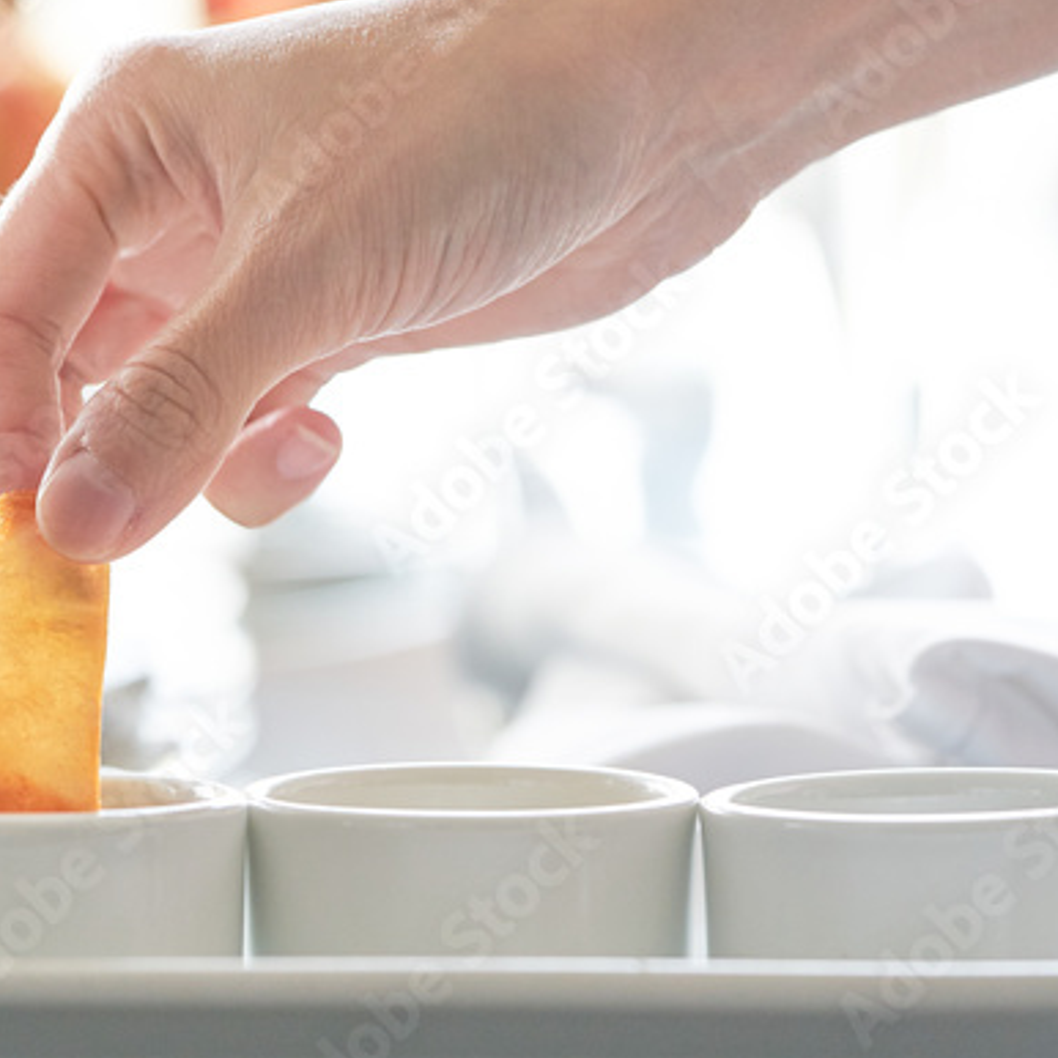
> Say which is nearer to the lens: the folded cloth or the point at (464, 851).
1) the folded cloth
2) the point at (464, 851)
2)
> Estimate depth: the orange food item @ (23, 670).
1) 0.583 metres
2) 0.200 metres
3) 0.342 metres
1)
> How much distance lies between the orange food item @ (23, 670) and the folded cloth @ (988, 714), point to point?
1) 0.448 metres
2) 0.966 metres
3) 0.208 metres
3)
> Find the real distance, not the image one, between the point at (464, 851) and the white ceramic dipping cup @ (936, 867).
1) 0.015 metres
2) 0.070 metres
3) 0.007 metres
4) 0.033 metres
2)
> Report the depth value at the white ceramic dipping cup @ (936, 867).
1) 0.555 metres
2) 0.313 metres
1)
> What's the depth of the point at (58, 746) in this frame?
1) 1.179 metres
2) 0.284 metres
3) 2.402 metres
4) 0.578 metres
4)
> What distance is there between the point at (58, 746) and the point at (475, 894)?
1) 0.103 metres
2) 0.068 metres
2)
